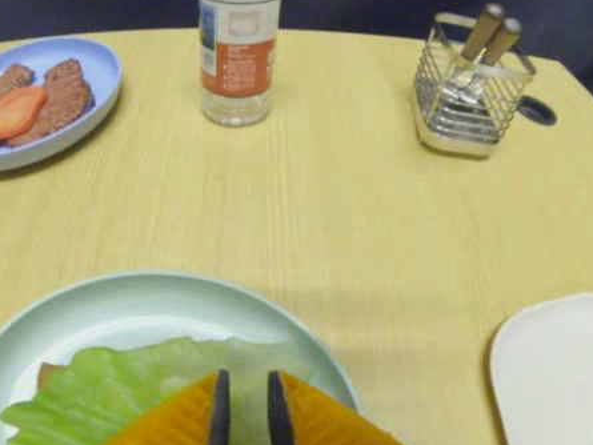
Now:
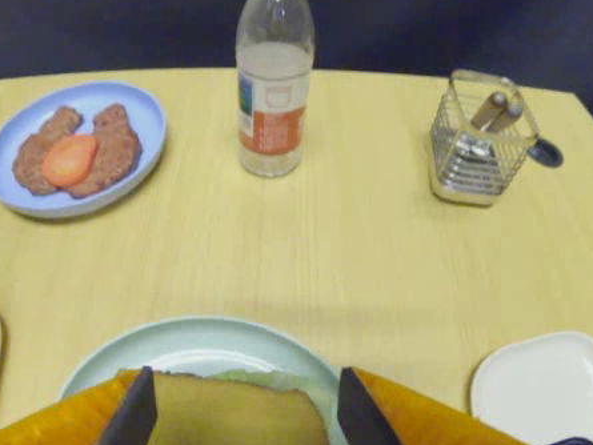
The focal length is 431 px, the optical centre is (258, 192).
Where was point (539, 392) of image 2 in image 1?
[566, 358]
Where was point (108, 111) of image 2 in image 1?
[61, 66]
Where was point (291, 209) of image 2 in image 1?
[259, 158]
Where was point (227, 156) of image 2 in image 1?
[188, 106]
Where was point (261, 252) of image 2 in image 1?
[225, 203]
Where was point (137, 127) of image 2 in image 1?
[91, 79]
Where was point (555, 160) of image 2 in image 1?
[547, 118]
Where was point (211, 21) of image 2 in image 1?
out of view
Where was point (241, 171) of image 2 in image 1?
[204, 120]
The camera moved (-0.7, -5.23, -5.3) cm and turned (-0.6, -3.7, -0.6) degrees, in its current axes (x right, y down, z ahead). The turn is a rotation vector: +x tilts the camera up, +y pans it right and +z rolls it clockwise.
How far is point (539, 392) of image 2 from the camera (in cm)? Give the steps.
Same point in image 1: (566, 358)
Lens distortion: too large to triangulate
Depth ≈ 25.4 cm
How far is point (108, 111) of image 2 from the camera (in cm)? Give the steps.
Same point in image 1: (61, 66)
Lens distortion: too large to triangulate
Depth ≈ 45.9 cm
